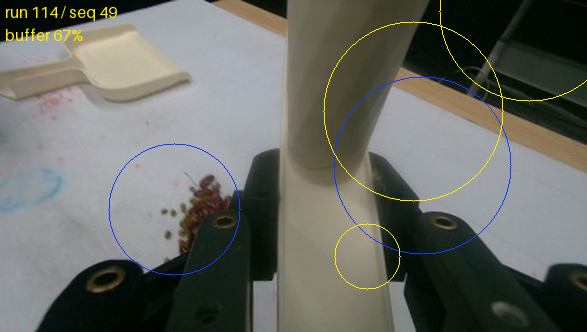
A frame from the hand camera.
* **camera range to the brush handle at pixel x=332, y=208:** 9 cm
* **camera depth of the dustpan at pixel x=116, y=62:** 40 cm
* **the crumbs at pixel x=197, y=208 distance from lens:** 25 cm
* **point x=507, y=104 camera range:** 151 cm
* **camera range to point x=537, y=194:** 29 cm
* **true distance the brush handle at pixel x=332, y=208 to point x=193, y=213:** 19 cm
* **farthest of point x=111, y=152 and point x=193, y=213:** point x=111, y=152
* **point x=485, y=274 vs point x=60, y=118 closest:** point x=485, y=274
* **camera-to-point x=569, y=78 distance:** 127 cm
